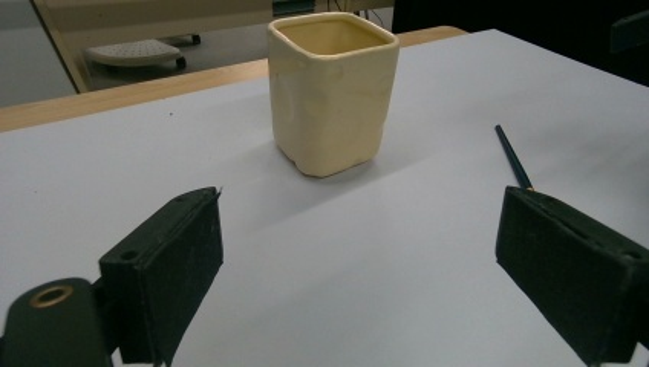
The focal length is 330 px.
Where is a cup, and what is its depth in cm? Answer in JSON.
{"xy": [328, 80], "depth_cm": 21.9}
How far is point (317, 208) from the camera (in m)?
0.264
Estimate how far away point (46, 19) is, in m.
1.048
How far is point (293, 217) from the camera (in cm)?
25.5
